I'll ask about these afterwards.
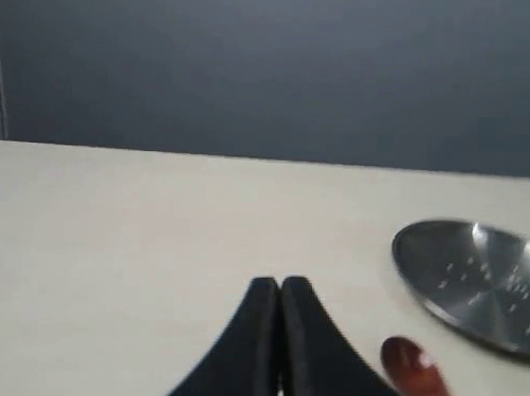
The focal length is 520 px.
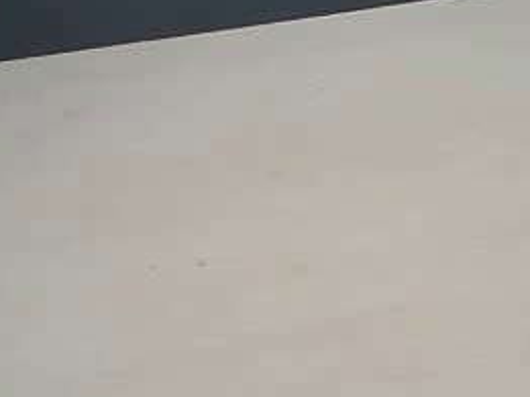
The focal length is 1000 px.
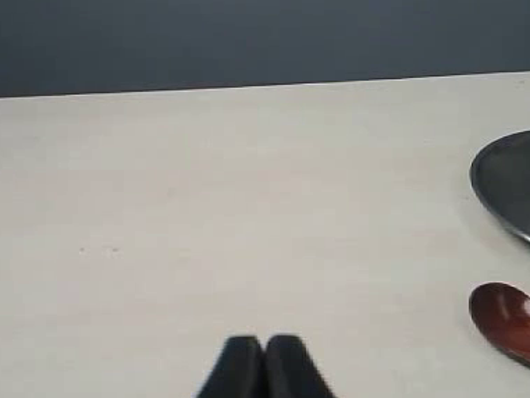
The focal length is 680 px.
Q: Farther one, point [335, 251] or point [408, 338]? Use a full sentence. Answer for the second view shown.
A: Between point [335, 251] and point [408, 338], the more distant from the lens is point [335, 251].
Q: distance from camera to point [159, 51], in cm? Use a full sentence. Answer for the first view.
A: Measured from the camera, point [159, 51] is 84.9 cm away.
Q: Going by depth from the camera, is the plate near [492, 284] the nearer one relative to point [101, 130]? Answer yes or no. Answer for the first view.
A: Yes
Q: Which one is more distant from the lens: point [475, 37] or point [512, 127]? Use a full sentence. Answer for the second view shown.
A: Checking point [475, 37] against point [512, 127], the farther from the camera turns out to be point [475, 37].
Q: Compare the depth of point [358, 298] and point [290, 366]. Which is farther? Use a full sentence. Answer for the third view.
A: Of point [358, 298] and point [290, 366], the one sitting further away is point [358, 298].
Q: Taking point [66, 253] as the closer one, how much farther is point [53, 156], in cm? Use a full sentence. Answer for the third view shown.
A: Point [53, 156] is more remote from the camera than point [66, 253] by 11.8 cm.
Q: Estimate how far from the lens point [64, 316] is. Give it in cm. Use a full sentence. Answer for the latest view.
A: The estimated depth of point [64, 316] from the camera is 39.4 cm.
